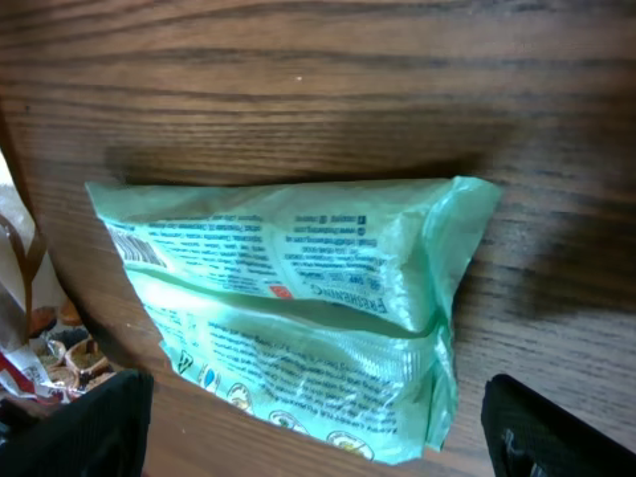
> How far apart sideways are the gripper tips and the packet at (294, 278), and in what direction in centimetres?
left 0.6 centimeters
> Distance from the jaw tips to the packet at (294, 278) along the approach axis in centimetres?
1.6 centimeters
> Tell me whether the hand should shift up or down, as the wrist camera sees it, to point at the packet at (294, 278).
up
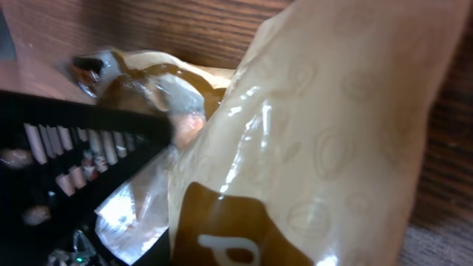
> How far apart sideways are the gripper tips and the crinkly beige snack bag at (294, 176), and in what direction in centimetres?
right 1.9 centimeters
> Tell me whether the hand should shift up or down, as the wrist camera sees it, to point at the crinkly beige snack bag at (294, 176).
up
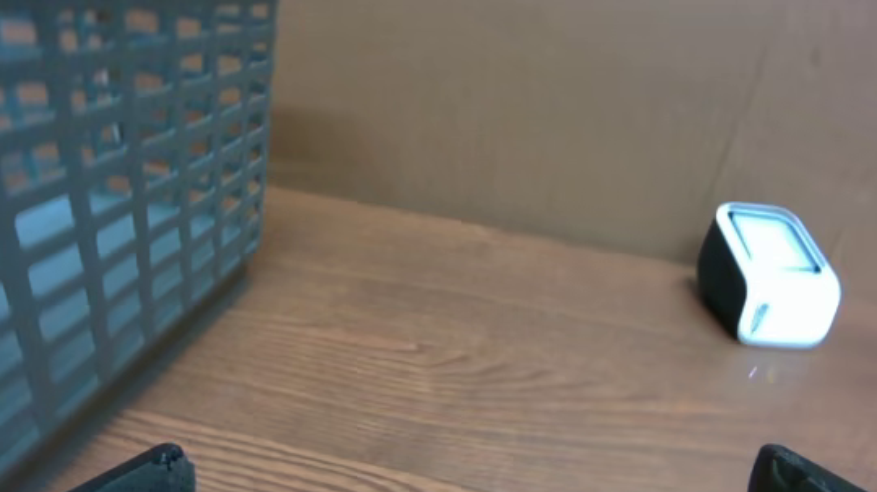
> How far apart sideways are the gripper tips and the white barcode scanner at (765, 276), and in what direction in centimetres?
right 25.8 centimeters
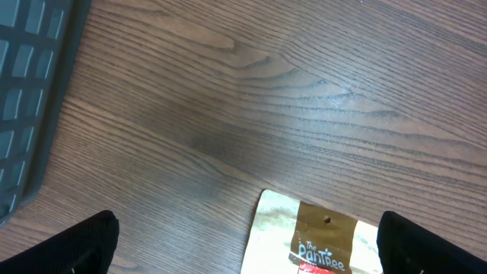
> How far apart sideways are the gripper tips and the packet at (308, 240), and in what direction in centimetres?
right 7.4 centimeters
